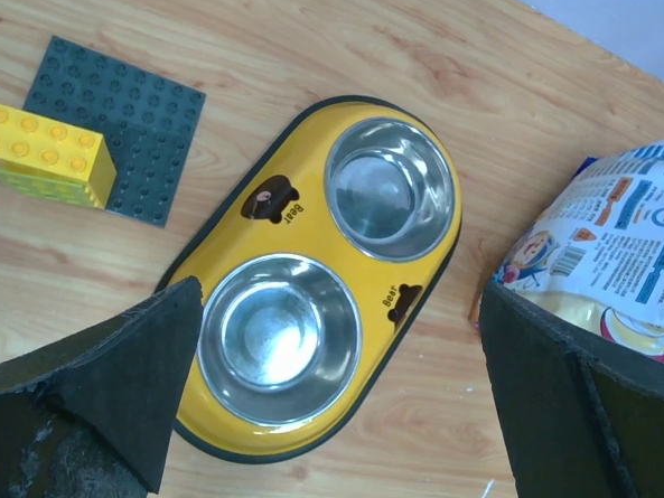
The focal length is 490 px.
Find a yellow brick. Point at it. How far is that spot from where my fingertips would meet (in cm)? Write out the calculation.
Where the fingertips would meet: pixel (339, 290), depth ≈ 14.9 cm
Yellow brick: pixel (43, 148), depth ≈ 29.0 cm
Ahead = object depth − fingertip depth = 29.0 − 14.9 = 14.1 cm
Right of the fingertips ≈ -18.0 cm
Down from the fingertips ≈ -6.9 cm
Total distance = √(ahead² + right² + down²) = √(14.1² + (-18.0)² + (-6.9)²) = 23.9 cm
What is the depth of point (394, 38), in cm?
53.8
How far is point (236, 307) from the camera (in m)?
0.402
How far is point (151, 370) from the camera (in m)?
0.110
